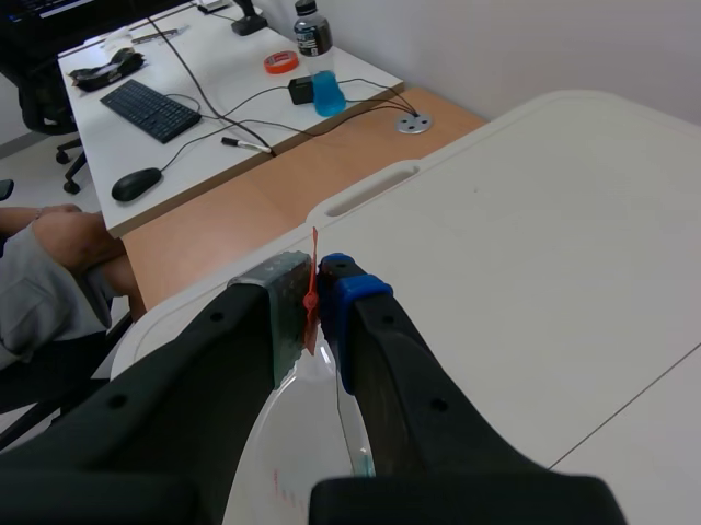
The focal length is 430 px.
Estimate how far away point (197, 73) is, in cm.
119.0
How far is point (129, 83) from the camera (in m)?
1.20
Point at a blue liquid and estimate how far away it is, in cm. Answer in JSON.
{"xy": [330, 101], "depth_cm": 91.1}
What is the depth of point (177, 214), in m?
0.81
